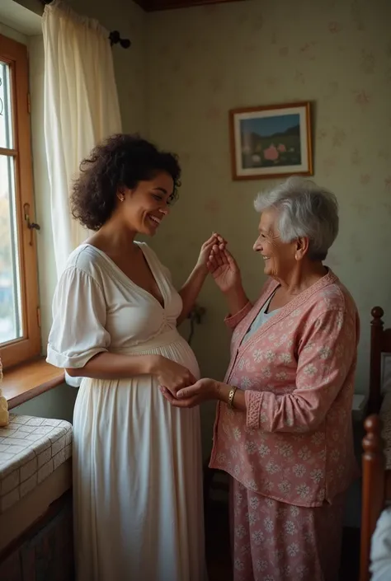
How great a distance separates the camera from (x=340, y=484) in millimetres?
1680

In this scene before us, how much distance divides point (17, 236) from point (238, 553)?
1.35 m

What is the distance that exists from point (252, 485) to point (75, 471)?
55 centimetres

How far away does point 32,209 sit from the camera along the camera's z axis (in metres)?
2.08

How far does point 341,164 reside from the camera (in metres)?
2.47

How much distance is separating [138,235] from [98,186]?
970mm

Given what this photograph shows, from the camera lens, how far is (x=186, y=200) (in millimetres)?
2730

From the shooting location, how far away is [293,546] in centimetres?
169

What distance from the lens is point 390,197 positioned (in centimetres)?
243

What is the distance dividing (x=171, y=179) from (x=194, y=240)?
97 cm

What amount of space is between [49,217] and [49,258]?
0.51ft

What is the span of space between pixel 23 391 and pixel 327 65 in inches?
73.8

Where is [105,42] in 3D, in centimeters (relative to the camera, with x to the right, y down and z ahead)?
(-34, -95, 211)

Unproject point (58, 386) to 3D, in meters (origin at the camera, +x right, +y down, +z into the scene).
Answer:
(-0.50, 0.35, 1.98)

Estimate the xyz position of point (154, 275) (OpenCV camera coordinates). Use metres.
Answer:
(-0.14, -0.05, 1.85)

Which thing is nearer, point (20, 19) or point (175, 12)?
point (20, 19)

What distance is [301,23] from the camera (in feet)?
8.06

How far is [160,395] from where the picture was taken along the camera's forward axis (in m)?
1.67

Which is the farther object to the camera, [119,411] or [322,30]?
[322,30]

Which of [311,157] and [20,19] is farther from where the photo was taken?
[311,157]

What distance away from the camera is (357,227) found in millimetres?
2482
